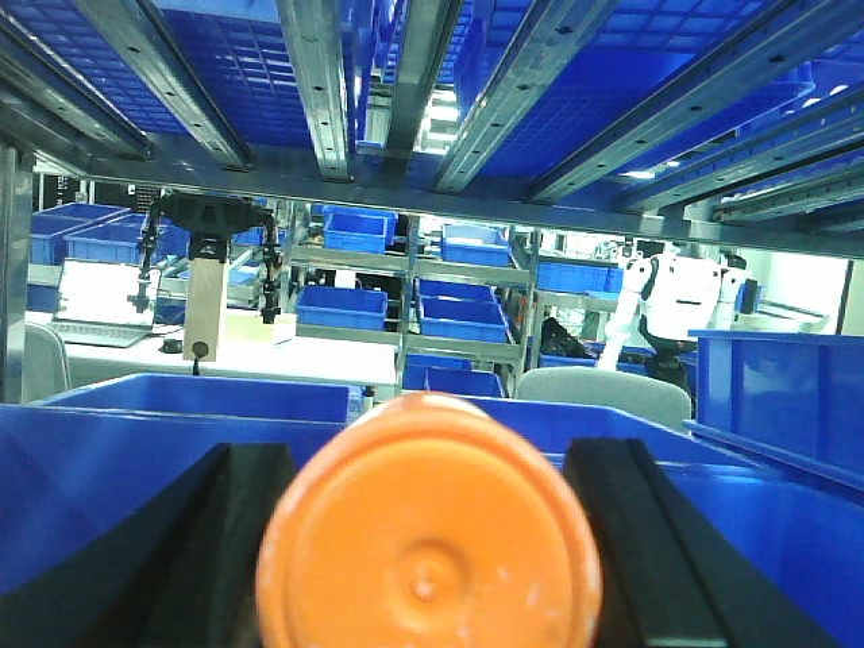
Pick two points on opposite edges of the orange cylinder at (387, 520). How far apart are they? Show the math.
True size ≈ 4.3 cm
Endpoints: (270, 520), (586, 520)
Size in pixels = 586 - 270 = 316 px
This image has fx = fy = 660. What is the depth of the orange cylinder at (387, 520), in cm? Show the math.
Depth = focal length × true size / size in pixels = 660 × 4.3 / 316 = 9.0 cm
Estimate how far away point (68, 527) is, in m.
0.581
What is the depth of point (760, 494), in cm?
63.5
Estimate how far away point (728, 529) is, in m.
0.631
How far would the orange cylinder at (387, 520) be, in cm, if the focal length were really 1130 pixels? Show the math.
Depth = focal length × true size / size in pixels = 1130 × 4.3 / 316 = 15.4 cm
